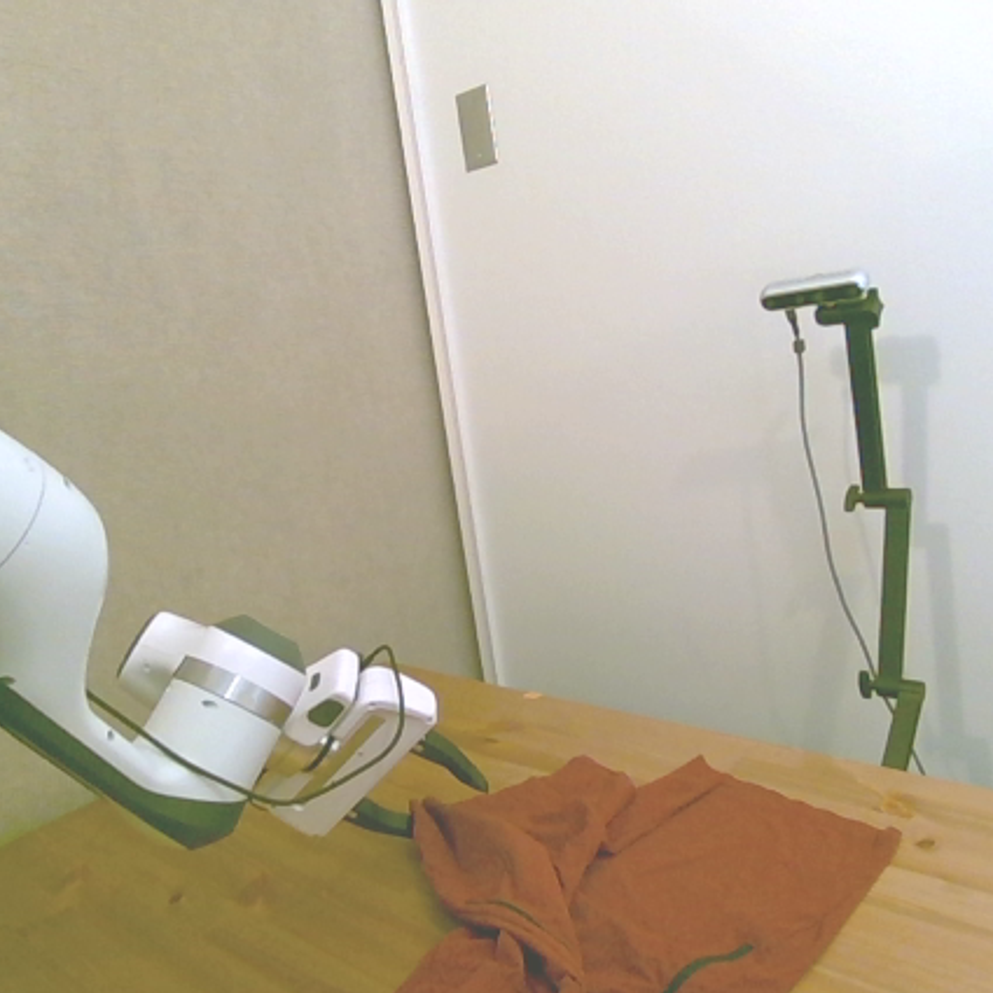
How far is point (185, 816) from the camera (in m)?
0.67
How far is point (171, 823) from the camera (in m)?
0.67
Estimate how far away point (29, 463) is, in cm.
54.8
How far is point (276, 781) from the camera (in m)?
0.87
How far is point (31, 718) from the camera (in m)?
0.57
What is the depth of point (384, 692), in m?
0.81
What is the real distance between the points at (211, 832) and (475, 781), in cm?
27.9
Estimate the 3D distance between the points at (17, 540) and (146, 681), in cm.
26.9
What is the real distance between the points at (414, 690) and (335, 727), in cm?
7.7
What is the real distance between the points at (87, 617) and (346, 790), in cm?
36.6
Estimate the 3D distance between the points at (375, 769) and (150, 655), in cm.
23.2
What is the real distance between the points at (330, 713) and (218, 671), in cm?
13.2
